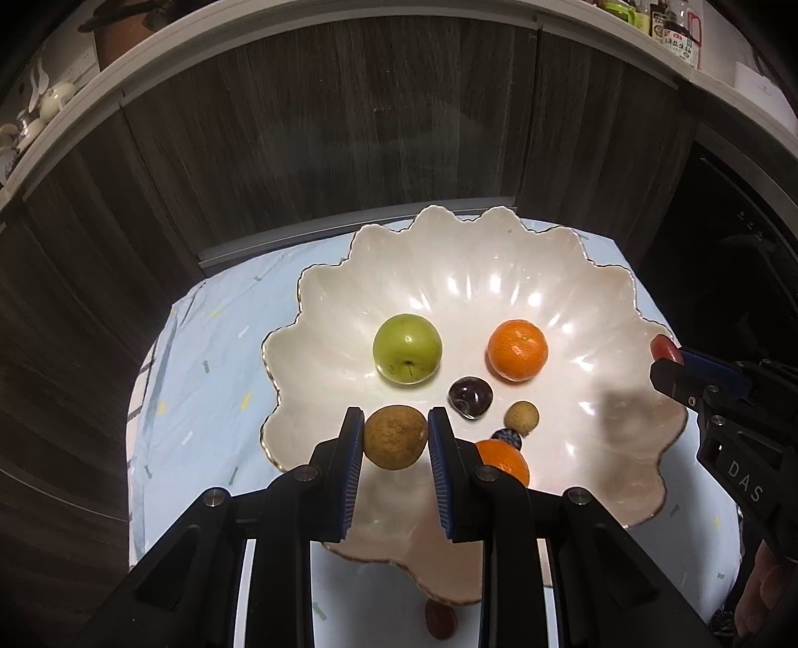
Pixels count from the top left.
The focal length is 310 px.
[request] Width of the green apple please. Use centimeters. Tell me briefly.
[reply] Edge to edge, the green apple spans 4.7 cm.
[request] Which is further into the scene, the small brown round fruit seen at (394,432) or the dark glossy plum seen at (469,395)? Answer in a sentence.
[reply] Between the small brown round fruit seen at (394,432) and the dark glossy plum seen at (469,395), the object deeper in the scene is the dark glossy plum.
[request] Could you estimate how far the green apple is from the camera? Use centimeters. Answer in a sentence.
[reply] Judging by eye, the green apple is 19.9 cm from the camera.
